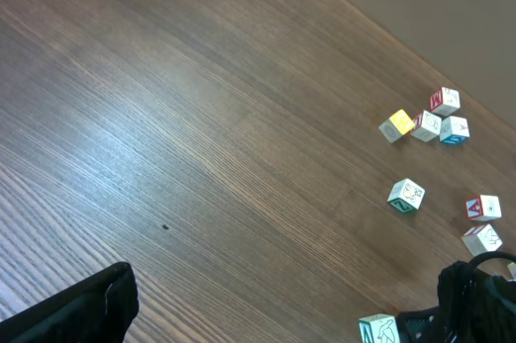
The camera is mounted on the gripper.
> After mirroring the image left-to-right, which would appear higher, the green-faced cube at [408, 193] or the white cube at [377, 326]?
A: the white cube B: the green-faced cube
B
> Which way should the green-faced cube at [408, 193] slide to reach the farther side edge of the photo, left or right?
A: left B: right
A
> In a Cartesian frame with y pointing up over the image, would subtracting the y of the green-faced cube at [408, 193] from the y of the white cube at [377, 326] give a positive or negative number?
A: negative B: positive
A
> Which vertical edge of the frame is the closest one to the green-faced cube at [408, 193], left or right?
A: right B: left
A
